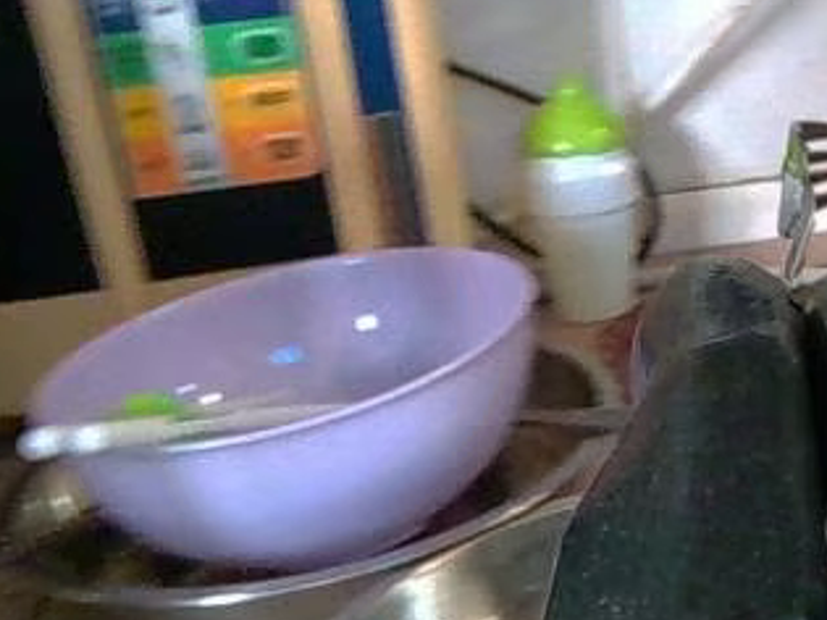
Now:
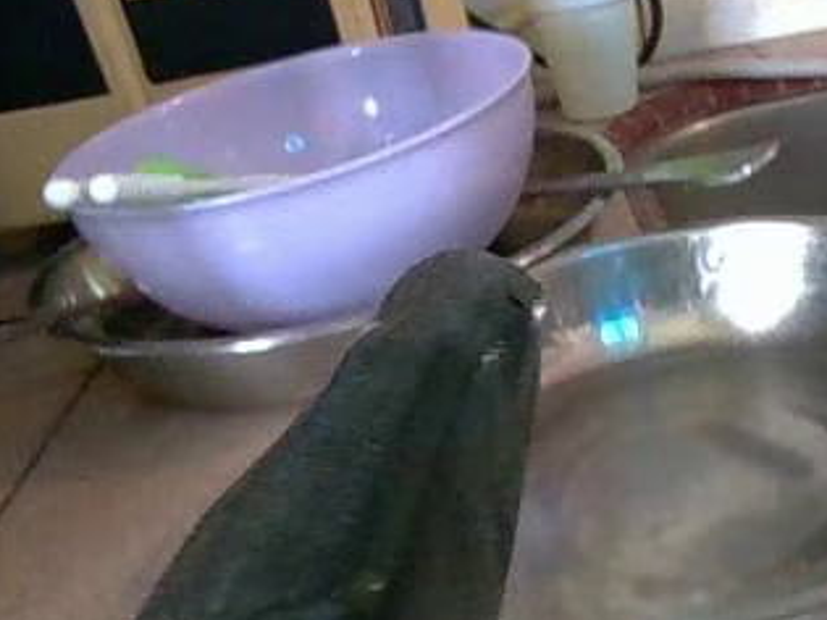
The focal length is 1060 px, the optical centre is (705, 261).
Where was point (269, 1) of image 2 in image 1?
[273, 201]
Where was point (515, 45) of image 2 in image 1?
[517, 275]
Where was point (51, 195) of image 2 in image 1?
[35, 445]
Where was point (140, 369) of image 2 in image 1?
[104, 611]
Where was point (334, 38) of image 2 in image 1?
[335, 242]
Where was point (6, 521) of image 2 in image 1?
out of view
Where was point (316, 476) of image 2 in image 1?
on the gripper
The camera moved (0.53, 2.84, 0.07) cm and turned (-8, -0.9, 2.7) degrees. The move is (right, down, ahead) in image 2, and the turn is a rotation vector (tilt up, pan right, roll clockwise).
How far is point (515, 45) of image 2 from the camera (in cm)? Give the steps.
Same point in image 1: (517, 275)
Lens distortion: small
Corrected for the turn = (517, 275) rotated by (8, 0.9, -2.7) degrees = (530, 135)
Shift in y = 135 - 45 = 90 px
Pixels from centre = 135 - 261 = -126 px
Depth = (focal length * move down - pixels from centre * move ahead) / shift = (1060 * 2.84 - (-126) * 0.07) / 90 = (3010.4 - (-8.82)) / 90 = 3019.22 / 90 = 33.5 cm
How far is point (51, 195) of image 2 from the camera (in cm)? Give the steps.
Same point in image 1: (35, 445)
Lens distortion: small
Corrected for the turn = (35, 445) rotated by (8, 0.9, -2.7) degrees = (74, 324)
Shift in y = 324 - 195 = 129 px
Pixels from centre = 324 - 261 = 63 px
Depth = (focal length * move down - pixels from centre * move ahead) / shift = (1060 * 2.84 - 63 * 0.07) / 129 = (3010.4 - 4.41) / 129 = 3005.99 / 129 = 23.3 cm
